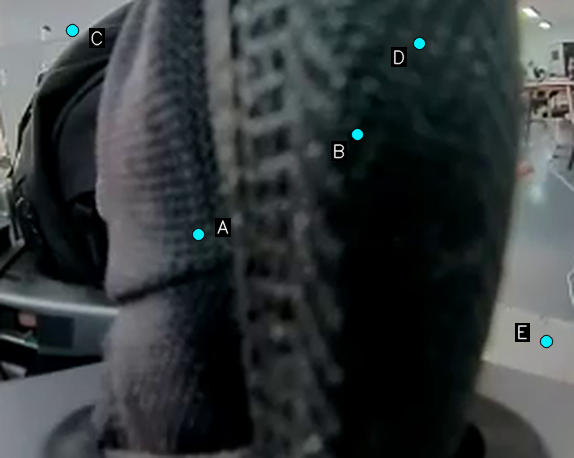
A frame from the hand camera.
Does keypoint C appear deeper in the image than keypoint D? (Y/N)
Y
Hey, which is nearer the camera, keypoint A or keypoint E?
Keypoint A
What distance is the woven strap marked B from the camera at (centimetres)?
3.9cm
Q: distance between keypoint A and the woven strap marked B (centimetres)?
3.1cm
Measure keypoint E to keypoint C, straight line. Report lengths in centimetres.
356.5cm
